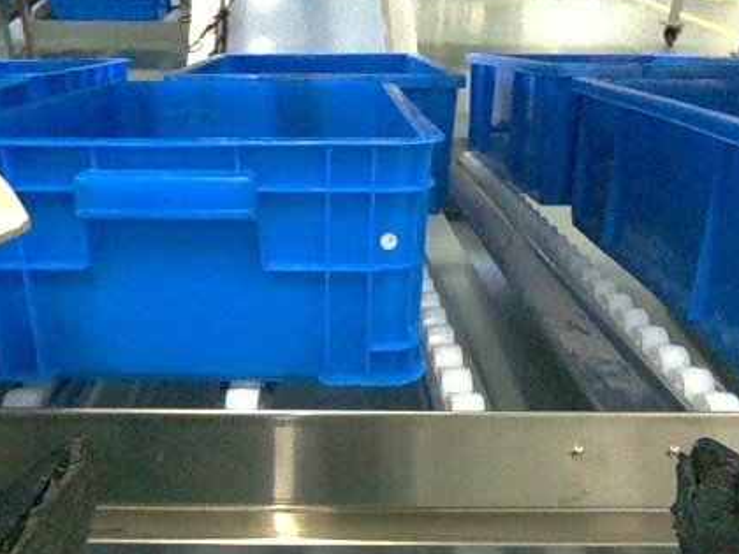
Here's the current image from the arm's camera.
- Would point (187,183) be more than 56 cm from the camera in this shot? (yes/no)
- No.
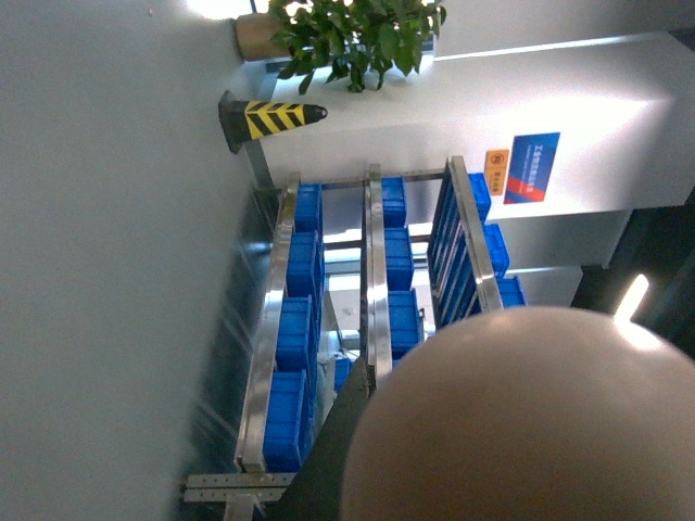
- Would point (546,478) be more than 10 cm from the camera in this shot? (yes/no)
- No.
